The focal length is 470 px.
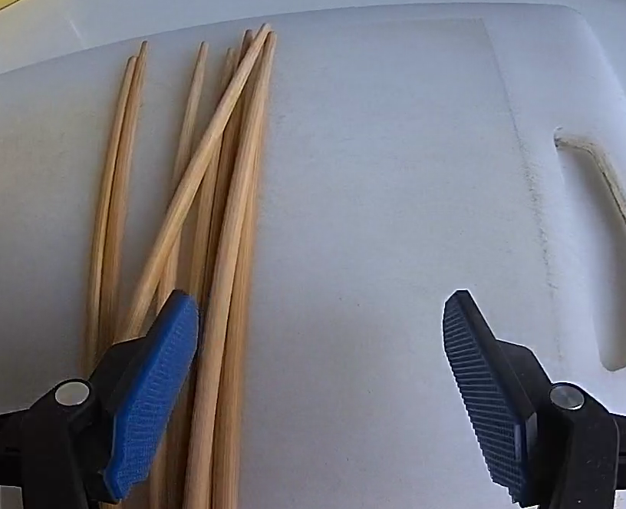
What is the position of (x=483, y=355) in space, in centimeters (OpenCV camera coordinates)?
(3.4, 2.1, 9.0)

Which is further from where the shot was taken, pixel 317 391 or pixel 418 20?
pixel 418 20

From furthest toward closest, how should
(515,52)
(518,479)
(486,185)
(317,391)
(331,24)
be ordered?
(331,24), (515,52), (486,185), (317,391), (518,479)

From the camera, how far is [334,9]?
222 millimetres

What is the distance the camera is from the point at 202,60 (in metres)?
0.21

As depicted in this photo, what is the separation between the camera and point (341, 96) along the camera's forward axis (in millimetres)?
195

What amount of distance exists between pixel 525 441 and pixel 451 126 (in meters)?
0.14

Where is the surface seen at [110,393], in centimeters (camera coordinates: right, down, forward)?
(-3.7, 2.7, 8.0)

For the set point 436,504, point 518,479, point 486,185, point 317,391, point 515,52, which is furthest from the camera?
point 515,52

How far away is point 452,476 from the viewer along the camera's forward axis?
0.13 m

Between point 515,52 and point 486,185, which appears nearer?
point 486,185

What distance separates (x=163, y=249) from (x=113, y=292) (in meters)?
0.03

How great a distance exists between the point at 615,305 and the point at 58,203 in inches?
9.30

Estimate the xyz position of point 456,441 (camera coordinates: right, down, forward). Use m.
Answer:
(0.043, 0.059, 0.133)

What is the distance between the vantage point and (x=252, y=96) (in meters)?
0.19

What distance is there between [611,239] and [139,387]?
0.536 ft

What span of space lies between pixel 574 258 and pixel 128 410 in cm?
14.6

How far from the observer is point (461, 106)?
0.601ft

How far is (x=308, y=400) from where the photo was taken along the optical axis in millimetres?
146

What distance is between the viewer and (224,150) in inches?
7.26

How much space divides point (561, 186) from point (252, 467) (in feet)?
0.49

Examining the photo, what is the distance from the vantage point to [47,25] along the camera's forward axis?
29.4 cm

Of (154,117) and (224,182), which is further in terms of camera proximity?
(154,117)
